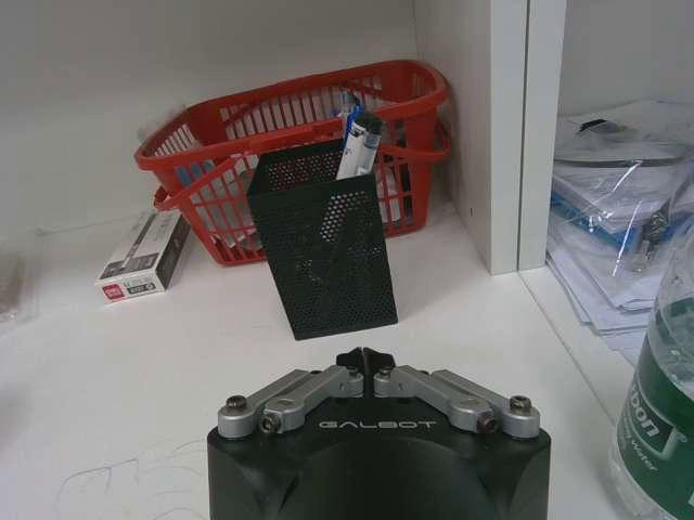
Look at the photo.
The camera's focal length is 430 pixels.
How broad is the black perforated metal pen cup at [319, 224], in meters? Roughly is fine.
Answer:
0.07 m
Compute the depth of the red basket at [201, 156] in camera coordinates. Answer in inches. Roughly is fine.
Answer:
12 in
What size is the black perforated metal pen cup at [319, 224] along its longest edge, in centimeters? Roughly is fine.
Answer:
13 cm
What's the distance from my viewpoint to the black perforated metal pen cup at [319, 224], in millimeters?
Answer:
242 mm
